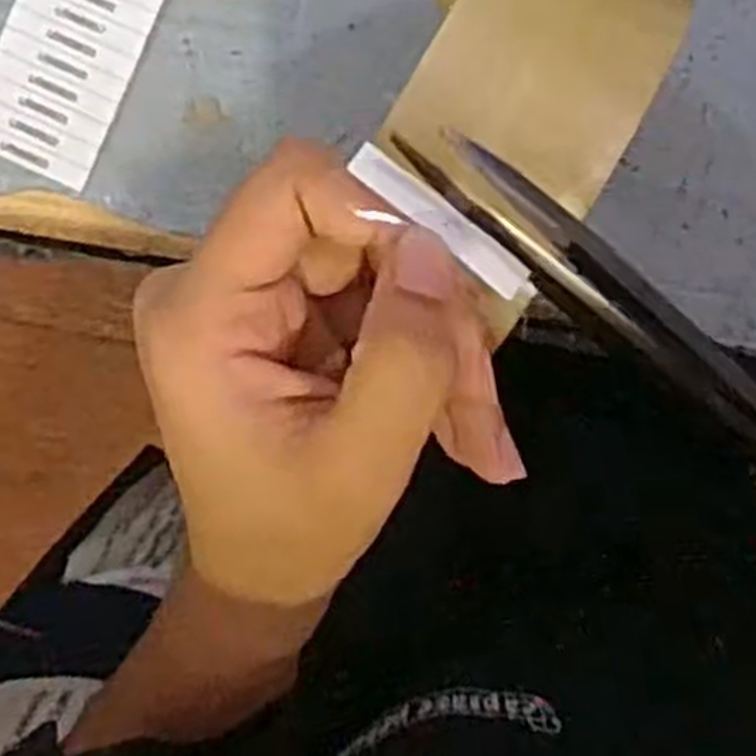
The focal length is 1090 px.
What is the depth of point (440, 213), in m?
0.214
